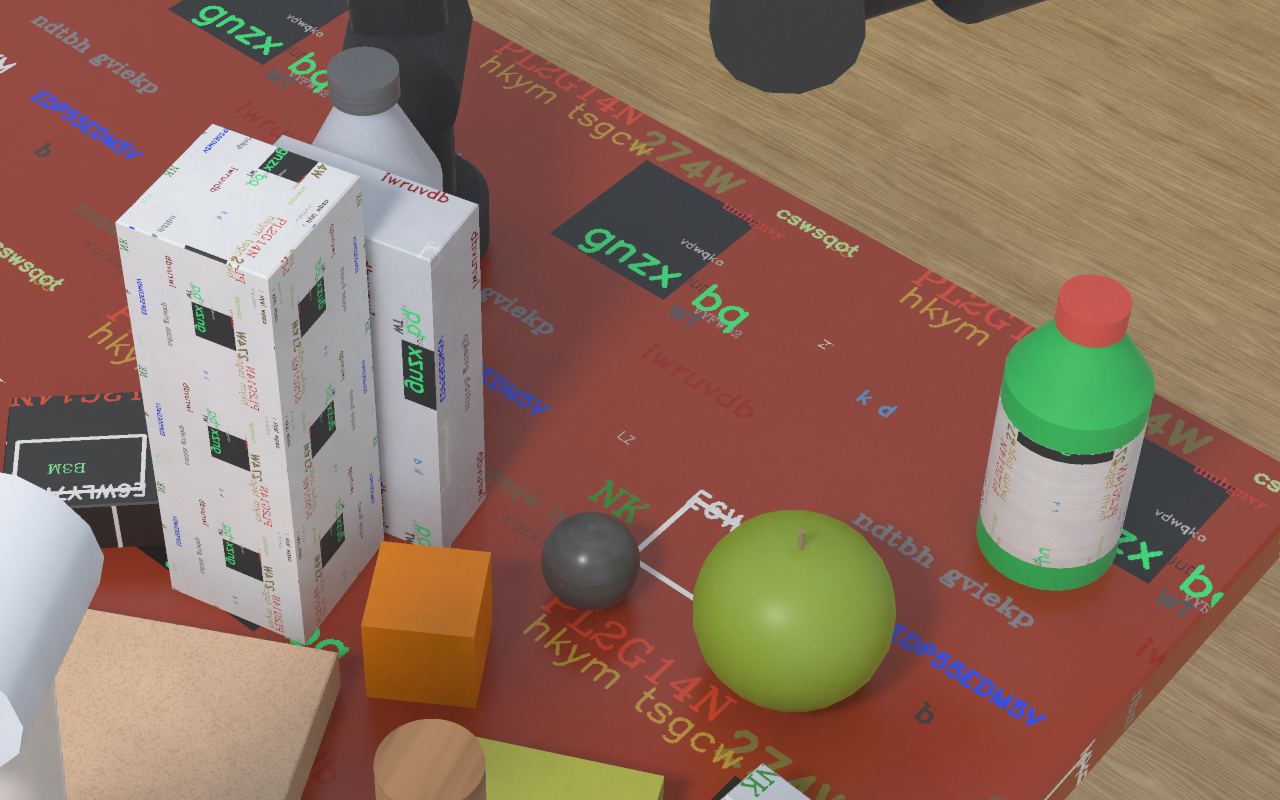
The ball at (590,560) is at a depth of 110.1 centimetres.
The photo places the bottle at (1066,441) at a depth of 108.0 centimetres.
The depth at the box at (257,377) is 100.4 centimetres.
